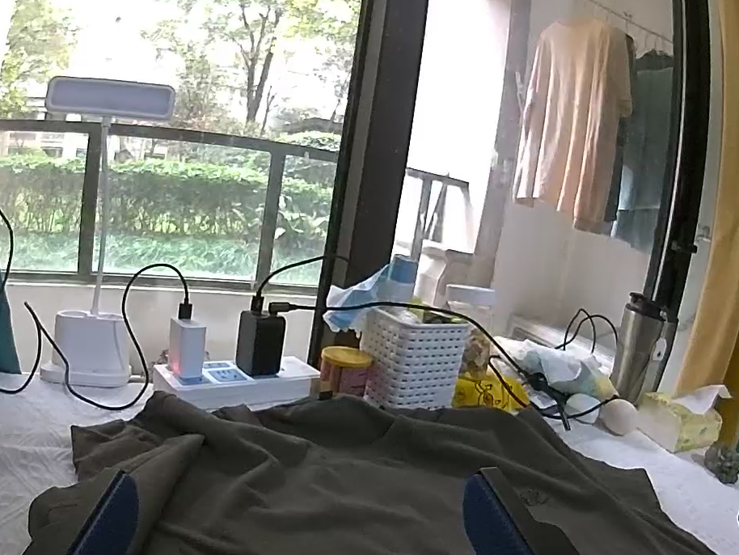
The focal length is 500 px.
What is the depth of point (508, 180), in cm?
211.2
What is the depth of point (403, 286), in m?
0.551
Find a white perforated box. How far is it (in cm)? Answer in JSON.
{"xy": [417, 357], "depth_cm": 52.1}
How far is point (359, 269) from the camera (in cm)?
63.3
